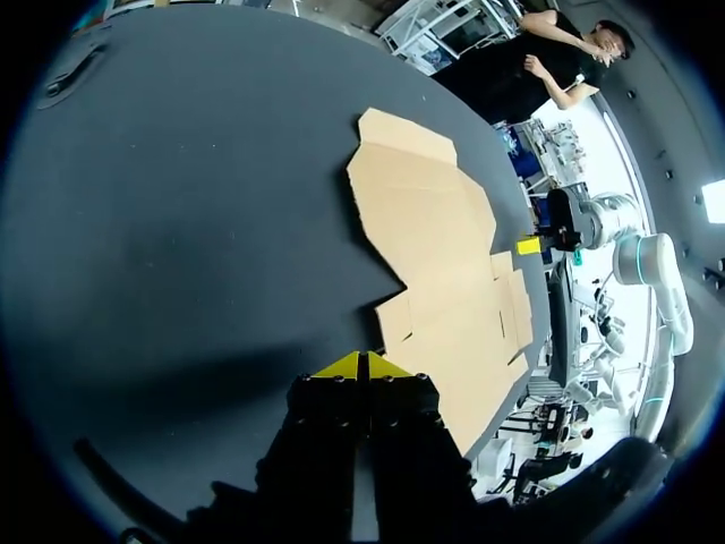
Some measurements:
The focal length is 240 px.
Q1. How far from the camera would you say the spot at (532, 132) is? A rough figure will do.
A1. 291 cm

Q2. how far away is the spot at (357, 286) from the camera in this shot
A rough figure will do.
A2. 17 cm

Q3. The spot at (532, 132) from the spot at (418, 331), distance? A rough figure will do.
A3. 465 cm

